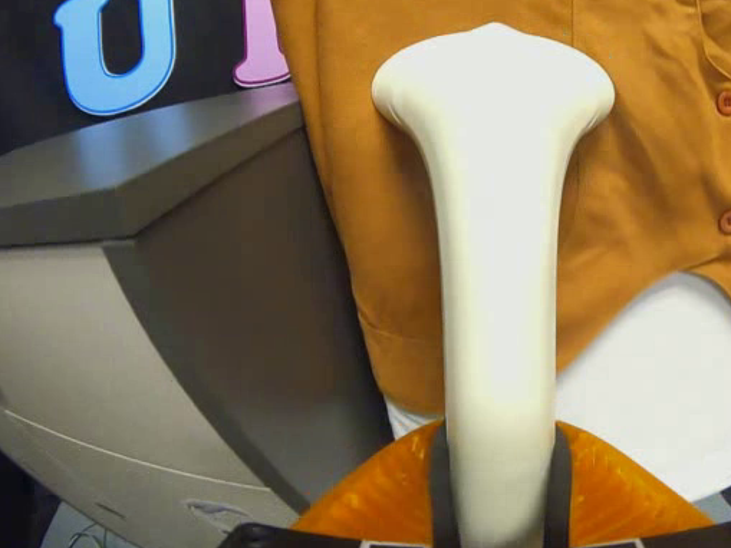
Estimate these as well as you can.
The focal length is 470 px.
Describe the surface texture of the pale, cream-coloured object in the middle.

It looks smooth and plain, with a slight sheen.

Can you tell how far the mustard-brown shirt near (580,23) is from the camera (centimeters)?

19.1 cm.

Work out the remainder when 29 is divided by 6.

The remainder is 5.

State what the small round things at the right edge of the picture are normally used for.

They are buttons, which are normally used to fasten clothing.

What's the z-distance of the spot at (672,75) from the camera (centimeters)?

18.7 cm.

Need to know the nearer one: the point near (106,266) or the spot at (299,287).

The point near (106,266).

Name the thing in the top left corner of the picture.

It is a light blue letter-like shape with a curved bottom, set against a black background.

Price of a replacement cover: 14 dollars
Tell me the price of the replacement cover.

The replacement cover costs 14 dollars.

